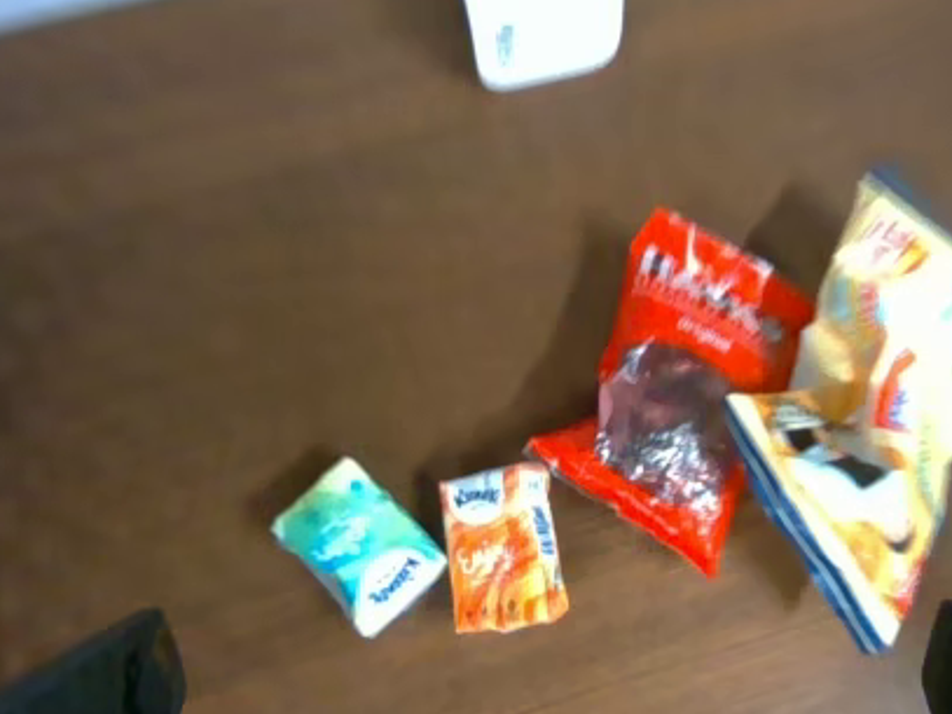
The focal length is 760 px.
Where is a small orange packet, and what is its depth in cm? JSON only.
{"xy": [506, 548], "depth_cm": 36.3}
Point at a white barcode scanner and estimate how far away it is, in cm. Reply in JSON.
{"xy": [539, 12], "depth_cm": 42.0}
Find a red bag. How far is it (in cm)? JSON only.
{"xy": [674, 389], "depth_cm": 38.0}
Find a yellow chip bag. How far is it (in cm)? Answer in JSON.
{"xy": [897, 434], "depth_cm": 33.9}
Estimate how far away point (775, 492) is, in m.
0.349
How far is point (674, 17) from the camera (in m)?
0.484
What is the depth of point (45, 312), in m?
0.423
